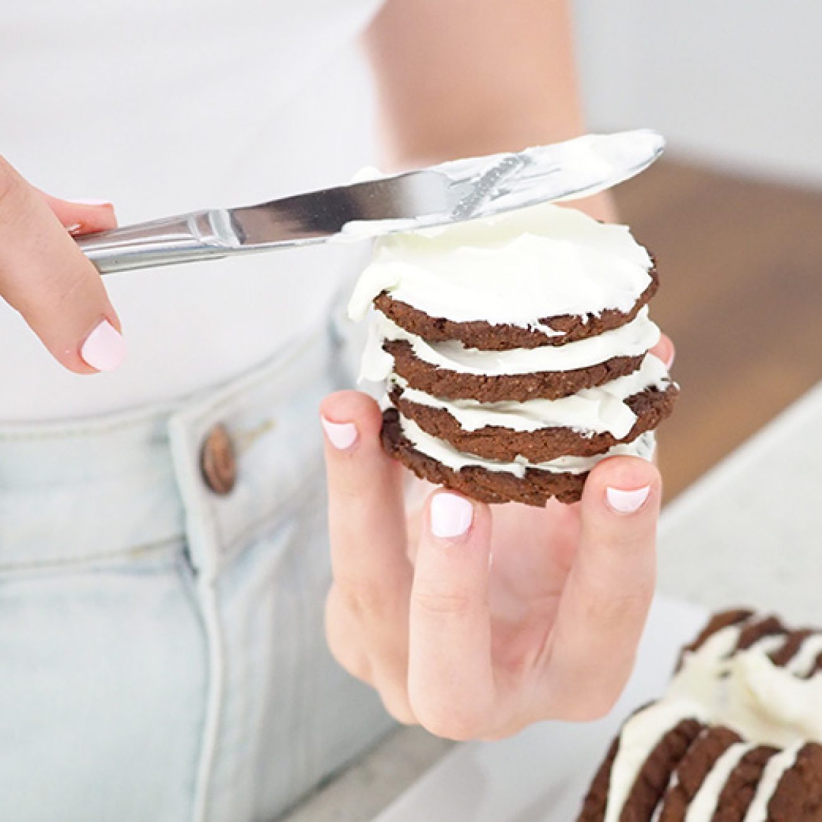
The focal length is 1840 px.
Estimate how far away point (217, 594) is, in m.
0.520
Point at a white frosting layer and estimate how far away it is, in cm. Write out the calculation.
Position in the image: (509, 267)
Edges: (361, 277), (649, 262)
Size in the image = √((649 - 361)² + (277 - 262)²) = 288 px
Physical size ≈ 6.3 cm
Distance from the camera = focal length × physical size / size in the image = 1840 × 6.3 / 288 = 40.2 cm
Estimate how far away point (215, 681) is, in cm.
51.9
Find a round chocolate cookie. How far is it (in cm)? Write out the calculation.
Position in the image: (539, 438)
Edges: (405, 416), (669, 413)
Size in the image = √((669 - 405)² + (416 - 413)²) = 264 px
Physical size ≈ 5.8 cm
Distance from the camera = focal length × physical size / size in the image = 1840 × 5.8 / 264 = 40.4 cm
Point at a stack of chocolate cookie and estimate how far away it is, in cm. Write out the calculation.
Position in the image: (515, 353)
Edges: (350, 313), (676, 387)
Size in the image = √((676 - 350)² + (387 - 313)²) = 334 px
Physical size ≈ 7.3 cm
Distance from the camera = focal length × physical size / size in the image = 1840 × 7.3 / 334 = 40.2 cm
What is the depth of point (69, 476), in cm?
50.0
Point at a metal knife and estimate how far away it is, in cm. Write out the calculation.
Position in the image: (381, 203)
Edges: (90, 257), (661, 150)
Size in the image = √((661 - 90)² + (257 - 150)²) = 581 px
Physical size ≈ 12.8 cm
Distance from the camera = focal length × physical size / size in the image = 1840 × 12.8 / 581 = 40.5 cm
